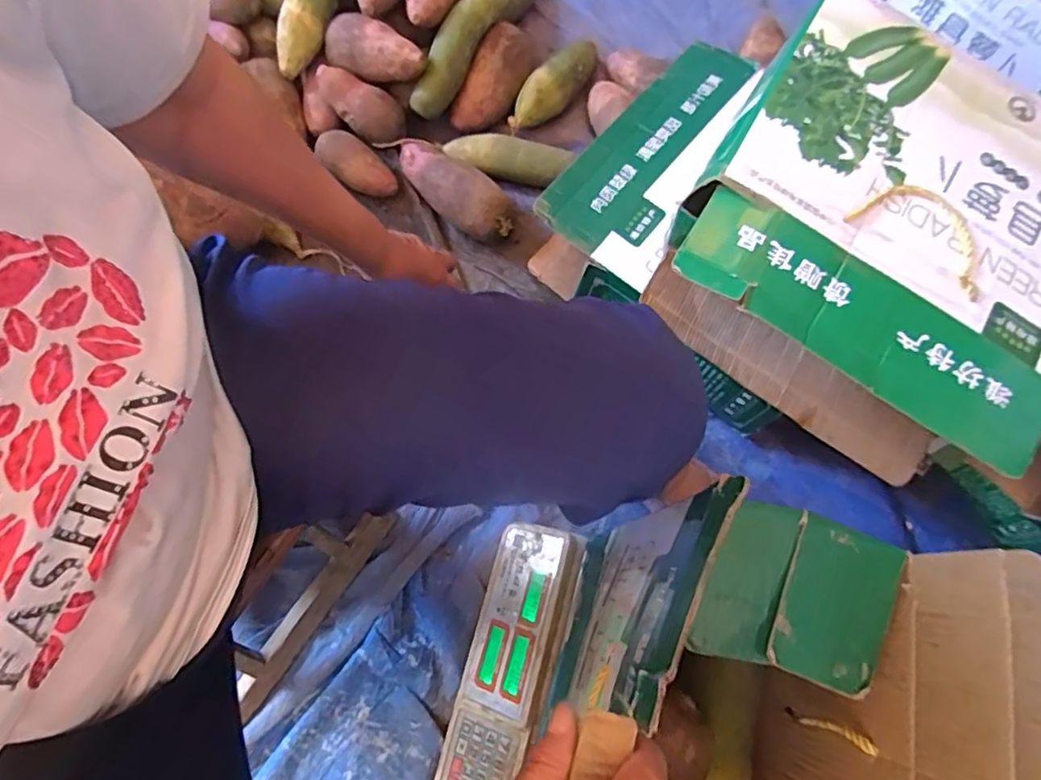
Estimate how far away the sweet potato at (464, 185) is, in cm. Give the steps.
Opposite edges: (401, 147), (512, 230)
True size: about 18.6 cm
Size in the image = sqrt((512 - 401)^2 + (230 - 147)^2) = 139 px
Focal length: about 610 px
Depth = focal length * true size / size in the image = 610 * 18.6 / 139 = 81.6 cm
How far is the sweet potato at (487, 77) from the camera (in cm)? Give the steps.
Opposite edges: (520, 28), (461, 132)
True size: about 17.2 cm
Size in the image = sqrt((520 - 461)^2 + (132 - 28)^2) = 120 px
Depth = focal length * true size / size in the image = 610 * 17.2 / 120 = 87.4 cm
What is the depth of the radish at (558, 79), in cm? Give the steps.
Opposite edges: (593, 42), (513, 128)
True size: about 17.3 cm
Size in the image = sqrt((593 - 513)^2 + (128 - 42)^2) = 117 px
Depth = focal length * true size / size in the image = 610 * 17.3 / 117 = 90.2 cm
